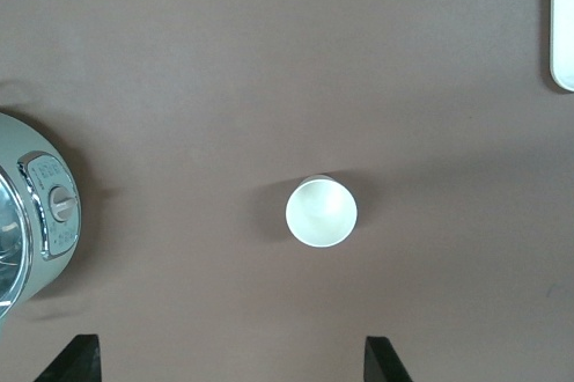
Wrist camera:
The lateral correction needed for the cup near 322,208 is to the right.
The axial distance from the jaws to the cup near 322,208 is 38 centimetres.
